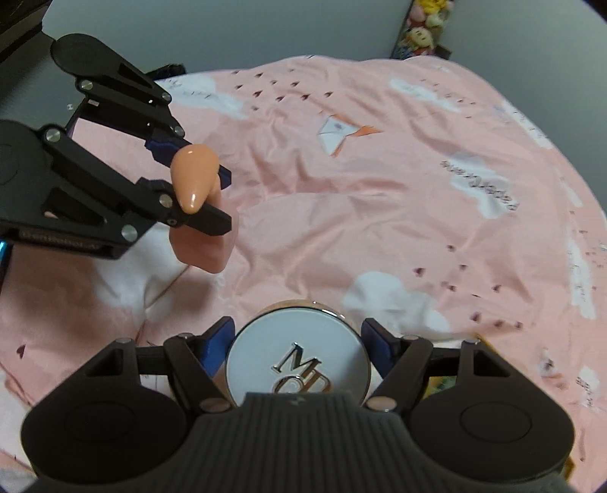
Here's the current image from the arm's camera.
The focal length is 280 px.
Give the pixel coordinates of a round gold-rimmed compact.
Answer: (x=298, y=360)
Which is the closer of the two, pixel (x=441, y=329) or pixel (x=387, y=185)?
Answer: Pixel (x=441, y=329)
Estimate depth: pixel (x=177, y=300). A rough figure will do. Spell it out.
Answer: Eleven inches
